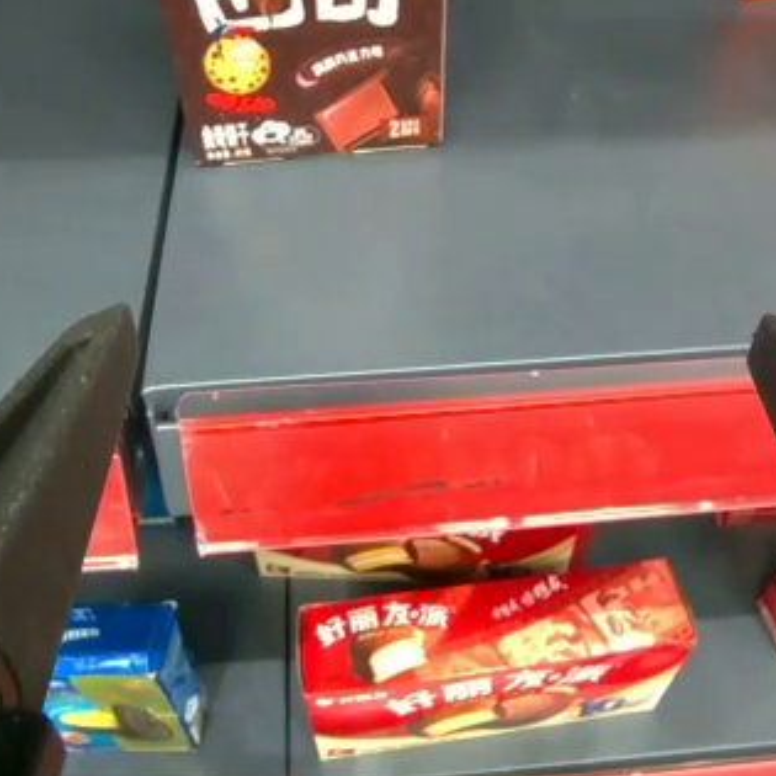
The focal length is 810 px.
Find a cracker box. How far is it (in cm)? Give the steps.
Pixel: (459, 663)
Opposite edges: (303, 685), (692, 626)
Size in the image = √((692 - 303)² + (685 - 626)²) = 393 px
Real size ≈ 23.6 cm
Distance = focal length · real size / size in the image = 810 · 23.6 / 393 = 48.6 cm
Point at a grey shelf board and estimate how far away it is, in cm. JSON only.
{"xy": [750, 705], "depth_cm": 57.0}
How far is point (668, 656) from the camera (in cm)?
49.6
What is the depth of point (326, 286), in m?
0.23
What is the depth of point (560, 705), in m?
0.53
